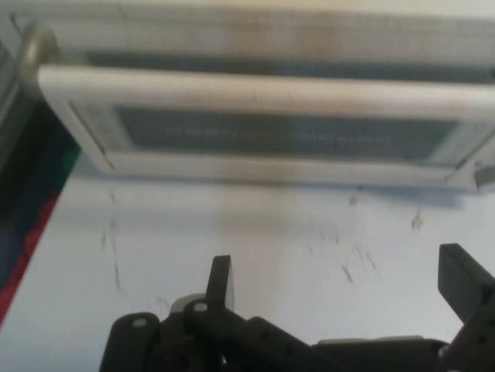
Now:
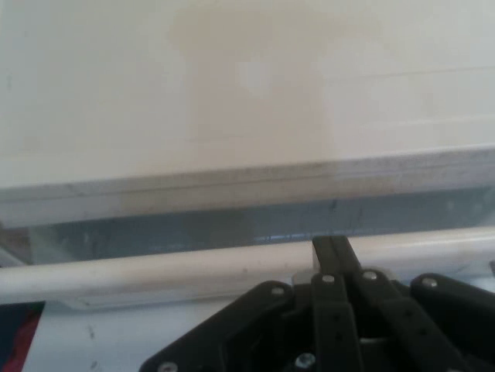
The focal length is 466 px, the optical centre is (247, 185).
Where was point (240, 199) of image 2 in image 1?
[257, 45]
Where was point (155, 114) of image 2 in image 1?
out of view
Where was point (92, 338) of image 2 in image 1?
[113, 199]
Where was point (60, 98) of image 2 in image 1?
out of view
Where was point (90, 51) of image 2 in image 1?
out of view
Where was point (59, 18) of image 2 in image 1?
out of view
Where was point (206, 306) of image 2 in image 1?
[215, 186]
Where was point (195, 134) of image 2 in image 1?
out of view
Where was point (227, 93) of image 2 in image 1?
out of view
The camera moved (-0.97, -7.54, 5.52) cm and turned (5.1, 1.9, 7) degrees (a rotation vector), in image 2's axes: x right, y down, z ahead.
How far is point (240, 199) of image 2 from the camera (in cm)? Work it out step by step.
Match in image 1: (257, 45)
Lens distortion: small
With the camera's turn undone = (257, 45) rotated by (-5.1, -1.9, -7) degrees = (227, 90)
Disparity in y = 90 − 199 = -109 px
Pixels from centre = 90 − 185 = -95 px
Depth = (focal length × move down − pixels from centre × move ahead) / disparity = (466 × (-7.54) − (-95) × 5.52) / (-109) = (-3513.64 − (-524.4)) / (-109) = -2989.24 / (-109) = 27.4 cm
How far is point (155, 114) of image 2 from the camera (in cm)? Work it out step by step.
Match in image 1: out of view, so can't triangulate
Depth by eye ≈ 27.1 cm
